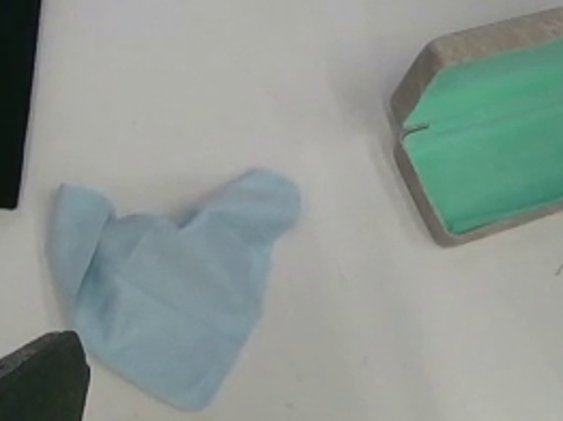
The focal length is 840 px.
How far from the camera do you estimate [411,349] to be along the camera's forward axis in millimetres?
410

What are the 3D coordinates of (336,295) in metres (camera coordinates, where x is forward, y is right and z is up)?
(0.415, 0.028, -0.042)

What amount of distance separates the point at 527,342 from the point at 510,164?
0.101 meters

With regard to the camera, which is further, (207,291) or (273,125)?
(273,125)

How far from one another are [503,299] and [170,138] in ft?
0.626

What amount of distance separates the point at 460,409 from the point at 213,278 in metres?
0.135

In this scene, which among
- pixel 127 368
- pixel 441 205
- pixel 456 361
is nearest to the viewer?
pixel 127 368

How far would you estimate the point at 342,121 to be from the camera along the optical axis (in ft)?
1.501

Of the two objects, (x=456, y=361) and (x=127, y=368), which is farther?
(x=456, y=361)

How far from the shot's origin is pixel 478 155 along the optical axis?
45.9 cm

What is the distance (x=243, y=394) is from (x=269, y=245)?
7.5cm

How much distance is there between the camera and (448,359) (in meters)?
0.411

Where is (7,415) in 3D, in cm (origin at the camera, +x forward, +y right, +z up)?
(11.4, -3.7, -2.8)

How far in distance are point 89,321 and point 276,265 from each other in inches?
3.66

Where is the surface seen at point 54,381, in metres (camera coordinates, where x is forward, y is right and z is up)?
(0.133, -0.035, -0.027)

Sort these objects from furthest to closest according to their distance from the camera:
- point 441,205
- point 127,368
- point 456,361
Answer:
point 441,205
point 456,361
point 127,368

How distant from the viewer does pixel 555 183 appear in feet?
1.514

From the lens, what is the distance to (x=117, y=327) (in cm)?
38.6

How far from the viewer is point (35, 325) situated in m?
0.384

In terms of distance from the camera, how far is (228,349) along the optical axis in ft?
1.291

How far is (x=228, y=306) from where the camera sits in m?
0.398

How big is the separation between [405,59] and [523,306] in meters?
0.156

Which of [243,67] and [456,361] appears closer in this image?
[456,361]
